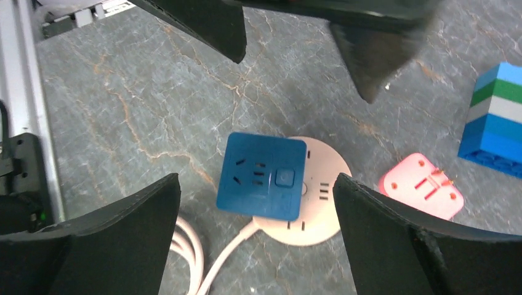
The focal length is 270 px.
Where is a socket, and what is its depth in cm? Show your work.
Position in the image: (305, 232)
Edges: (286, 244), (331, 147)
Size in pixels = √((331 - 286)² + (244 - 147)²) = 107 px
Actual size ≈ 9.8 cm
Distance = focal length × actual size / size in pixels = 270 × 9.8 / 107 = 24.7 cm
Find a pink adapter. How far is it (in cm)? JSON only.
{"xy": [415, 184], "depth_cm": 25.2}
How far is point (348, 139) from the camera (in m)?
0.283
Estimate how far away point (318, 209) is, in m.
0.239
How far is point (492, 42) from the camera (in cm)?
30.1
